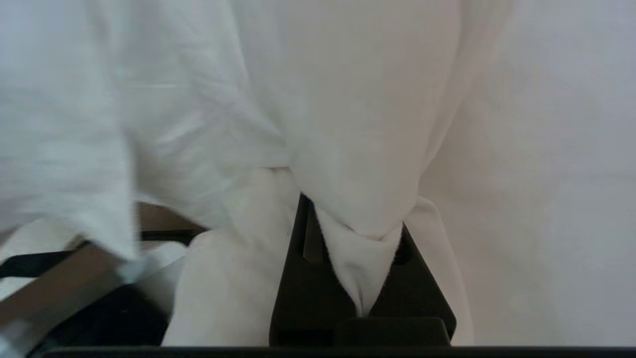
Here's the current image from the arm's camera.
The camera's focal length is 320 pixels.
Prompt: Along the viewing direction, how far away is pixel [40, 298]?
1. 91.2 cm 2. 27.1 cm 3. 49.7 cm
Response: 3.

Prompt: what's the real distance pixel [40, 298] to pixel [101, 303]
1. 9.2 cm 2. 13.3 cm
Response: 1.

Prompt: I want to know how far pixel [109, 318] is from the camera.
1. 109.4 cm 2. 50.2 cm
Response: 2.

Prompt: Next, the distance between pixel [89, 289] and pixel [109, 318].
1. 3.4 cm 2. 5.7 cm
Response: 2.

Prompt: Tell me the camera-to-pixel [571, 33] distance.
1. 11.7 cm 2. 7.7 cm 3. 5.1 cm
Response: 1.

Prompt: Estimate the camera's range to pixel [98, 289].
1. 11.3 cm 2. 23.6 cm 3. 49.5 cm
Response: 3.

